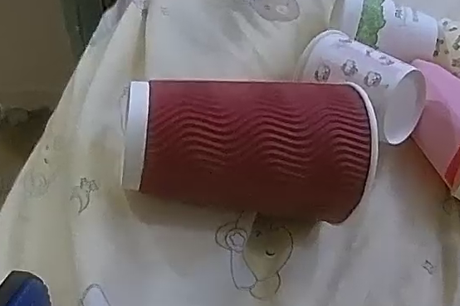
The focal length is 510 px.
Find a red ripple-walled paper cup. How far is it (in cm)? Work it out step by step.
Position in the image: (268, 148)
Opposite edges: (125, 140), (376, 155)
Apparent span = √((376 − 125)² + (155 − 140)²) = 251 px
Real span ≈ 13.0 cm
Distance from the camera = focal length × real span ÷ apparent span = 510 × 13.0 ÷ 251 = 26.4 cm
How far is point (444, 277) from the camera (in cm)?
29.5
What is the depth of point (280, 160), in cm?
26.2
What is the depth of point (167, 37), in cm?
36.8
